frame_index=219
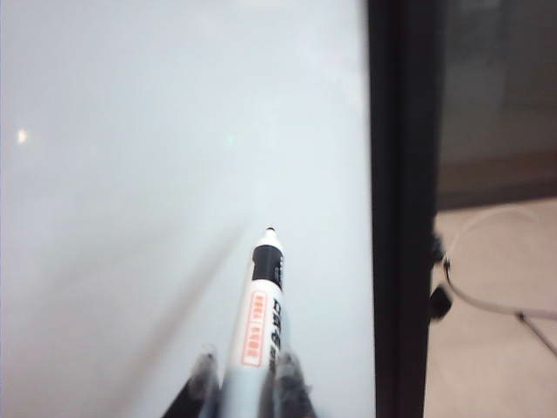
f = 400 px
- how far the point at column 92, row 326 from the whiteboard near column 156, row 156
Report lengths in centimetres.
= 14.3
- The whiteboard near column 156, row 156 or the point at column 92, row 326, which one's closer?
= whiteboard near column 156, row 156
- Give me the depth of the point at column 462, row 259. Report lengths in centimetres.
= 168.2
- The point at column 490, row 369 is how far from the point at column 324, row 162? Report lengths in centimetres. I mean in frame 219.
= 131.4
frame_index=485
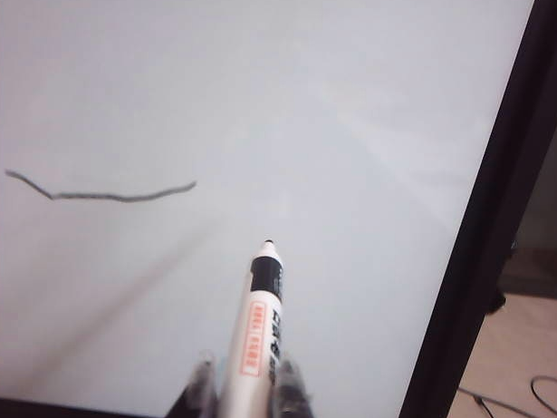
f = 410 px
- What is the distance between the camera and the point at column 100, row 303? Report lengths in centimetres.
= 34.6
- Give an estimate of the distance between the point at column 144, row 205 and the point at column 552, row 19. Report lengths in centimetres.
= 31.2
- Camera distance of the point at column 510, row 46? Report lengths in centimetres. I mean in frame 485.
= 27.8
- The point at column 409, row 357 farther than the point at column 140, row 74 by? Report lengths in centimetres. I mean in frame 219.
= 7.4
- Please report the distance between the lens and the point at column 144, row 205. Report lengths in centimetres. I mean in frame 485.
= 31.8
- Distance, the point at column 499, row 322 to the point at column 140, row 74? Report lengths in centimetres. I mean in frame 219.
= 155.9
